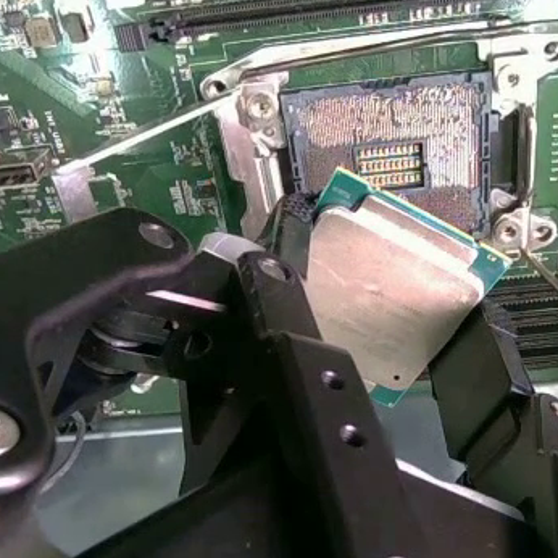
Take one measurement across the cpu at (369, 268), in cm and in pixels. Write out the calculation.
True span ≈ 4.4 cm
Opposite edges: (313, 221), (450, 336)
Apparent span = sqrt((450 - 313)^2 + (336 - 221)^2) = 179 px
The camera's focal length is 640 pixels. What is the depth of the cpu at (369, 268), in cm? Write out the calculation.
Distance from the camera = focal length * true span / apparent span = 640 * 4.4 / 179 = 15.7 cm
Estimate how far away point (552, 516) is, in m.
0.092
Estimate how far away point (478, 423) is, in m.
0.132
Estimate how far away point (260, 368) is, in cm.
9.5
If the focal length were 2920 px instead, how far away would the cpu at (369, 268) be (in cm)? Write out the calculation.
Distance from the camera = focal length * true span / apparent span = 2920 * 4.4 / 179 = 71.8 cm
